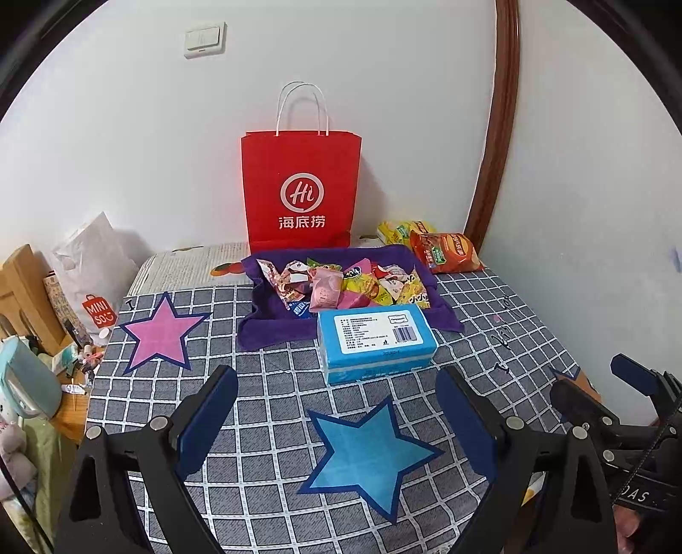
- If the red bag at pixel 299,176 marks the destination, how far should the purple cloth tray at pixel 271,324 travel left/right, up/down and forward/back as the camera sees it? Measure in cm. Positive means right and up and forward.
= (2.6, 26.9, 8.0)
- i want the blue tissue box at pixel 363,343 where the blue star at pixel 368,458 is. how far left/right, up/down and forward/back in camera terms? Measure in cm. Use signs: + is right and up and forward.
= (0.2, -12.9, -7.3)
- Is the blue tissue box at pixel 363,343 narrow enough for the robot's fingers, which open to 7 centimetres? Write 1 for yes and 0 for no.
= 0
